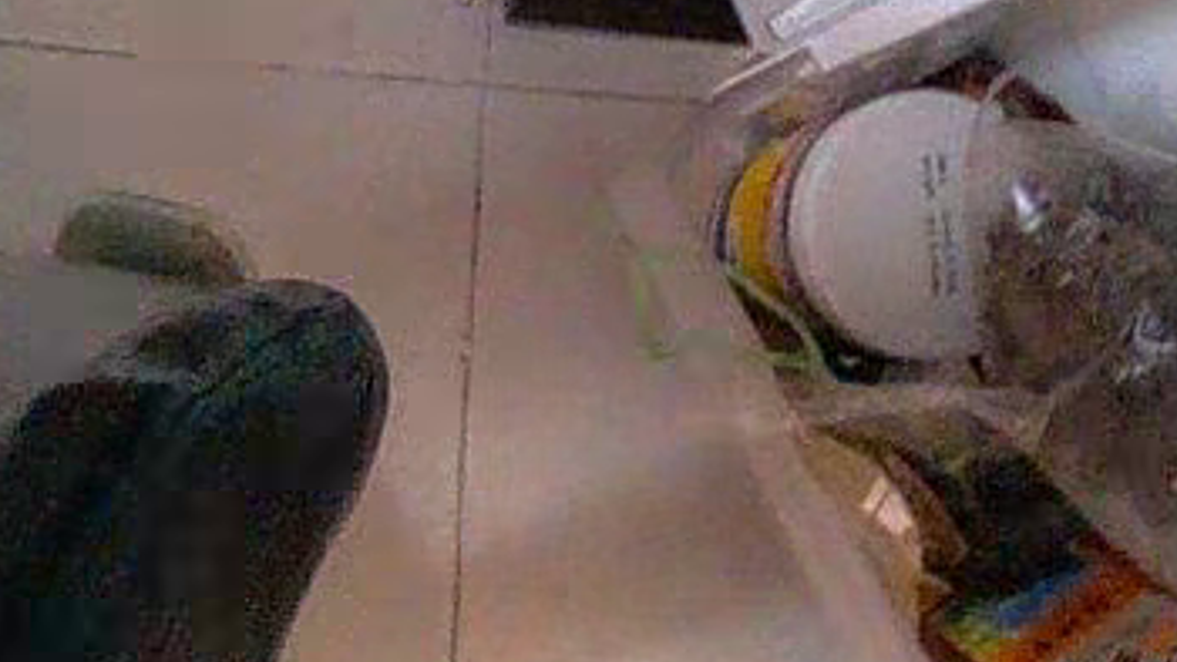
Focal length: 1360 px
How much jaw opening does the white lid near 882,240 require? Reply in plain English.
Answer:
The breadth of the white lid near 882,240 is about 5.4 cm.
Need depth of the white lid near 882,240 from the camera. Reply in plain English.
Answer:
The white lid near 882,240 appears at a camera distance of 39.6 cm.
